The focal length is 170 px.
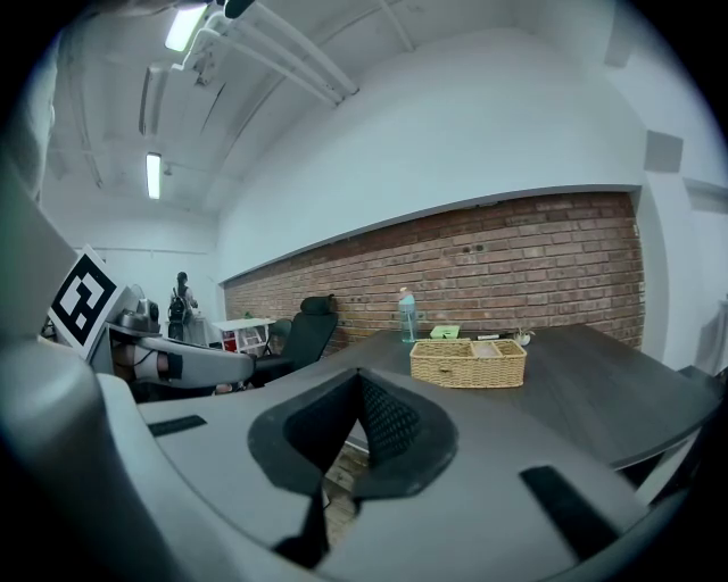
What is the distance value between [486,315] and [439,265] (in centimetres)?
37.6

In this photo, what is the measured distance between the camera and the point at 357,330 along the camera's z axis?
124.8cm

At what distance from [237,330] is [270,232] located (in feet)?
3.577

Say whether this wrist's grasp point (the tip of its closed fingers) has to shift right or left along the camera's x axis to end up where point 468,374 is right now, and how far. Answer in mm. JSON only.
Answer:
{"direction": "right", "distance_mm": 273}

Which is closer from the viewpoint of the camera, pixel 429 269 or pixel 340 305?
pixel 429 269

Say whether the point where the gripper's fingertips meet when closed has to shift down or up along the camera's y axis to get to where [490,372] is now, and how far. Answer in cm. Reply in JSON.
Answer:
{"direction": "down", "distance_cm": 16.3}

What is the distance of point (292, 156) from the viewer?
1497 mm

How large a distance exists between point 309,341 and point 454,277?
3.320ft

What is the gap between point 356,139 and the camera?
105.5 cm

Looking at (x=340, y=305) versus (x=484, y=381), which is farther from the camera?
(x=340, y=305)

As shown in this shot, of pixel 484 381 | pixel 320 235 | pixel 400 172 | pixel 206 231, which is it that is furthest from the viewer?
pixel 206 231

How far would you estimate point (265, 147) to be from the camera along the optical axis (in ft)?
6.118

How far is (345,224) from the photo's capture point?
1.124 m

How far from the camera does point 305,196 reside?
4.453 ft

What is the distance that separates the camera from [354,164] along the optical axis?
1072mm

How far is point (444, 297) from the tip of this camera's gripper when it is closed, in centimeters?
93.9

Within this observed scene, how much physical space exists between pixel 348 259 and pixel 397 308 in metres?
0.520

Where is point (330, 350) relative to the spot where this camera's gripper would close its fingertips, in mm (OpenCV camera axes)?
(-270, 513, 1303)

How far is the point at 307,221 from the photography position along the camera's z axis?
1.338 meters

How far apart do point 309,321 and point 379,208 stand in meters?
0.941

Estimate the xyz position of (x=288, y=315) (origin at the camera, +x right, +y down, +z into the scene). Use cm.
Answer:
(-79.8, 32.9, 174.8)

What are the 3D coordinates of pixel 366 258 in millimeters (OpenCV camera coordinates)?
(30, -186, 1201)

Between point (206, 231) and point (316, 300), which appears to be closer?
point (316, 300)

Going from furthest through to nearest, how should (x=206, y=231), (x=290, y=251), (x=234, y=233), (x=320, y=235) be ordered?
(x=206, y=231), (x=234, y=233), (x=290, y=251), (x=320, y=235)

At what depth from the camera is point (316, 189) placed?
1.278m

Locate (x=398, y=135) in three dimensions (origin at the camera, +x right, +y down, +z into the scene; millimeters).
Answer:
(230, -954, 883)

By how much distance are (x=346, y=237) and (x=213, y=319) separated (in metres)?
3.776
